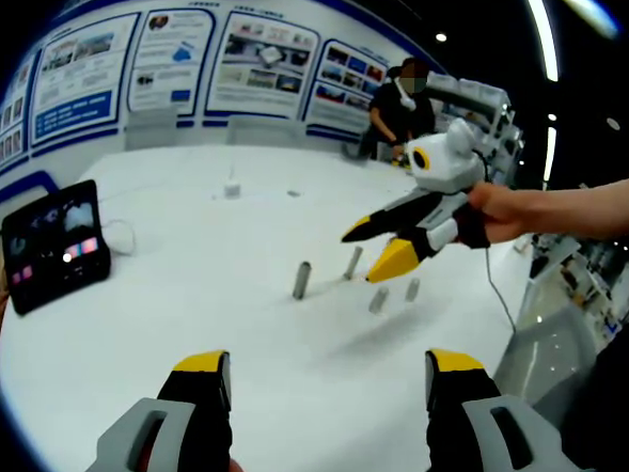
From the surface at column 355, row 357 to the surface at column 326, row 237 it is 251 mm.
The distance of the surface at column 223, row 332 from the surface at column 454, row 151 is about 313 mm.
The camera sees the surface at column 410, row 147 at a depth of 229 mm.
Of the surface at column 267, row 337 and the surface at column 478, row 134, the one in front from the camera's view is the surface at column 267, row 337.
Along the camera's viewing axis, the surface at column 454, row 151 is 188 mm out.
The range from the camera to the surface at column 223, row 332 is 221 mm.
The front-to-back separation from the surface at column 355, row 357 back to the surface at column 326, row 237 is 210 mm.
